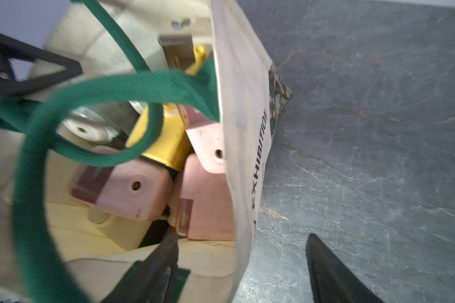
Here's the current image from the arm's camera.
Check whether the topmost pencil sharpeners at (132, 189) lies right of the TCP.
No
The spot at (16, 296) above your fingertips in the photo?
No
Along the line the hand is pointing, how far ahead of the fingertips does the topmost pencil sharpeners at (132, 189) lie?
2.5 in
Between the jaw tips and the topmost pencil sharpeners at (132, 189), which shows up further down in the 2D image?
The jaw tips
